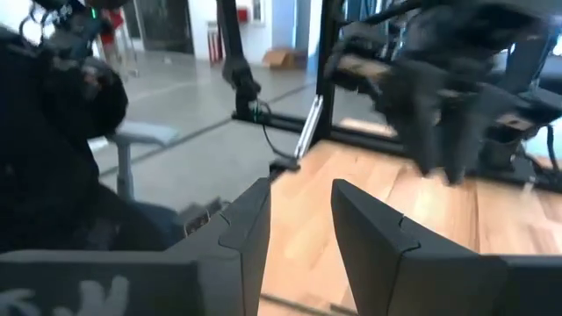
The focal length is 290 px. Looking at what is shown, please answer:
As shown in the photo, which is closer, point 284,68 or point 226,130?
point 226,130

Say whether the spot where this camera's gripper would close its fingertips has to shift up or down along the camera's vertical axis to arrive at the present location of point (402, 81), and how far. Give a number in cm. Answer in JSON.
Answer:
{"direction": "up", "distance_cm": 7.7}

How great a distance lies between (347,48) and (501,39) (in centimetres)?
10.9

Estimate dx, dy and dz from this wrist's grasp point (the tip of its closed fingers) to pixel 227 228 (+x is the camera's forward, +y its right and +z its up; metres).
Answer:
(-0.042, -0.023, 0.002)

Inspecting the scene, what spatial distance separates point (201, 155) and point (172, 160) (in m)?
0.226

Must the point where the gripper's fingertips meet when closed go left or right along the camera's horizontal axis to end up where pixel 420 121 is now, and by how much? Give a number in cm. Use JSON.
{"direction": "right", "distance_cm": 9.0}

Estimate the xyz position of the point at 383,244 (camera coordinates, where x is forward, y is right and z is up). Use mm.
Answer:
(66, 24, -20)

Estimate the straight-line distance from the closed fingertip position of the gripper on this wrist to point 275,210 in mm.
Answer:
359

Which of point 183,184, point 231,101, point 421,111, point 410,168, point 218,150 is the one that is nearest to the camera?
point 421,111

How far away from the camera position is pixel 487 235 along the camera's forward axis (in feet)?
1.351

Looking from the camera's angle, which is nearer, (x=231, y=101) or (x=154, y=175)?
(x=154, y=175)

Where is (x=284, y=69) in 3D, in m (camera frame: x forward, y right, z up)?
(5.194, 0.117, 1.638)

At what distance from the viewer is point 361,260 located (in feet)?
0.260

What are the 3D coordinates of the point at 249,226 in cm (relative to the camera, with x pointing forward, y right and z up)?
(6.9, -0.7, -1.6)

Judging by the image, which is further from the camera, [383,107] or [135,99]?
[135,99]

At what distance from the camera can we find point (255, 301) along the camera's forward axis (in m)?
0.081

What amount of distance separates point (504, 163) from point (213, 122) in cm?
267.9

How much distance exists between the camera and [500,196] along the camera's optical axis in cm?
50.2

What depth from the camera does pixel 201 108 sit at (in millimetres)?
3351

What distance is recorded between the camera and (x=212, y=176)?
202.4 cm

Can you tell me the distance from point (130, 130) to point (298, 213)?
26.24 inches

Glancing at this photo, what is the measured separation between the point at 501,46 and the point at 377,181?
1.179ft

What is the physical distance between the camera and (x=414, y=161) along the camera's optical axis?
203 millimetres

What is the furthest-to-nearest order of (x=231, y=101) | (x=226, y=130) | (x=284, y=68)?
(x=284, y=68)
(x=231, y=101)
(x=226, y=130)

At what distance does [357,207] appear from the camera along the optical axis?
0.081 m

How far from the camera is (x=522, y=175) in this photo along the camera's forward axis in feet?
1.716

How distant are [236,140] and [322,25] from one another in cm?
205.9
